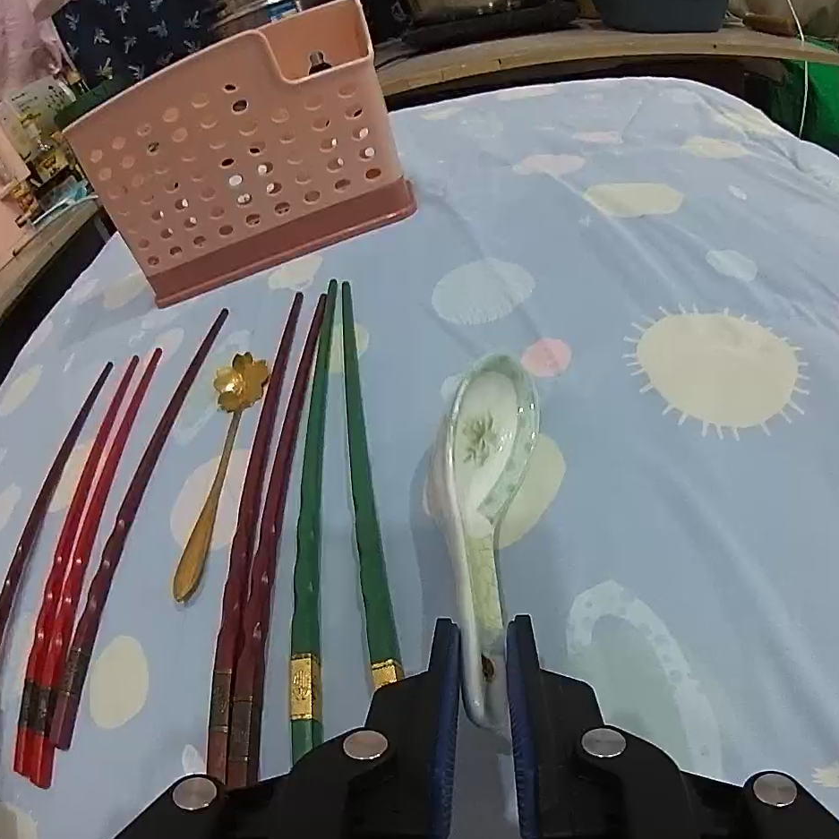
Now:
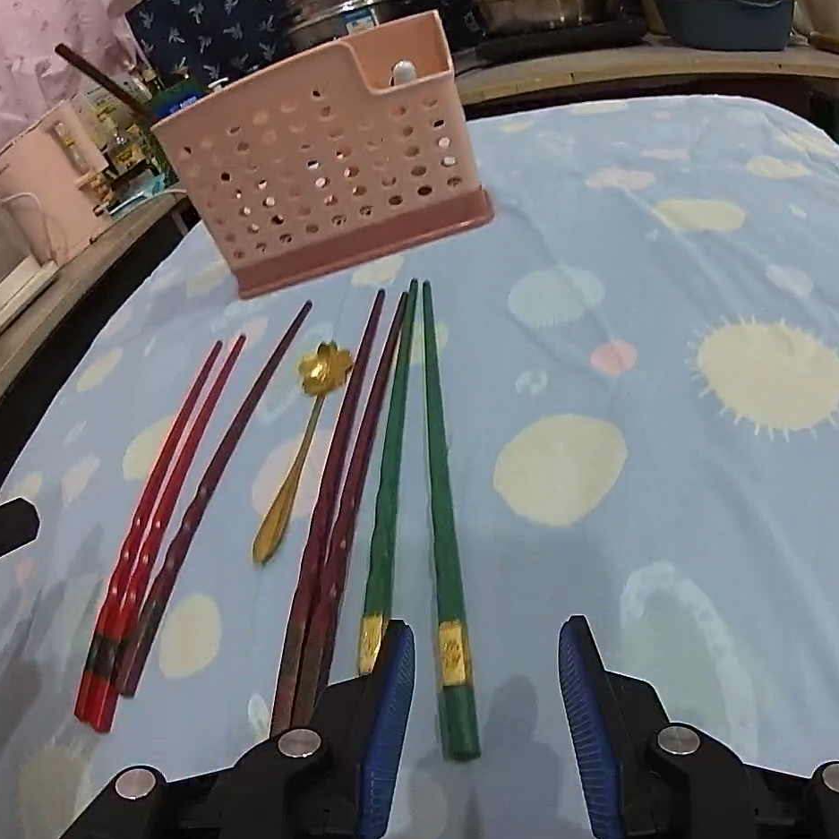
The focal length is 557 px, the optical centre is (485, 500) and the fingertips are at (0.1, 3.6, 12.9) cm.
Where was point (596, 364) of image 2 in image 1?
[528, 365]
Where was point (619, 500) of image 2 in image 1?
[558, 515]
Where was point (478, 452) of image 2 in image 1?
[404, 468]
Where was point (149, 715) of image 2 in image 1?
[84, 768]
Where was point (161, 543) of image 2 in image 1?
[83, 581]
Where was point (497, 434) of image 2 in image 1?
[423, 447]
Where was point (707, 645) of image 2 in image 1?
[663, 671]
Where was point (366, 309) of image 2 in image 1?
[283, 314]
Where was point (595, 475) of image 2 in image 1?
[531, 490]
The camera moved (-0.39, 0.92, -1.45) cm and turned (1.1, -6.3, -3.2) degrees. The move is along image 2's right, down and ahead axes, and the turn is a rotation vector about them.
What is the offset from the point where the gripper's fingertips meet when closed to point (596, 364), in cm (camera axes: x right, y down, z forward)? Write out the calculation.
Match in image 1: (528, 365)
Lens distortion: small
Without the rotation = (528, 365) rotated by (-1.1, 6.3, 3.2) degrees = (597, 379)
Shift in y = 379 - 364 = 15 px
Pixels from centre = 379 - 500 = -121 px
Depth = (focal length * move down - pixels from centre * move ahead) / shift = (557 * 0.92 - (-121) * (-1.45)) / 15 = (512.44 - 175.45) / 15 = 336.99 / 15 = 22.5 cm
Right of the camera ~ 4.7 cm
Down from the camera ~ -5.7 cm
Offset = (right, down, depth) - fingertips = (4.7, -5.7, 22.5) - (0.1, 3.6, 12.9) = (4.6, -9.3, 9.6) cm
If I closed now, would that point be between the fingertips? no
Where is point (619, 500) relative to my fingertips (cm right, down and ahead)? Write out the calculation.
Match in image 1: (558, 515)
Lens distortion: small
Without the rotation = (558, 515) rotated by (-1.1, 6.3, 3.2) degrees = (620, 532)
Shift in y = 532 - 500 = 32 px
Pixels from centre = 532 - 500 = 32 px
Depth = (focal length * move down - pixels from centre * move ahead) / shift = (557 * 0.92 - 32 * (-1.45)) / 32 = (512.44 - (-46.4)) / 32 = 558.84 / 32 = 17.5 cm
Right of the camera = (x - centre x) * depth / focal length = (619 - 485) * 17.5 / 557 = 4.2 cm
Down from the camera = (y - centre y) * depth / focal length = (500 - 500) * 17.5 / 557 = 0.0 cm
Offset = (right, down, depth) - fingertips = (4.2, 0.0, 17.5) - (0.1, 3.6, 12.9) = (4.1, -3.6, 4.6) cm
If I closed now, would that point be between the fingertips? no
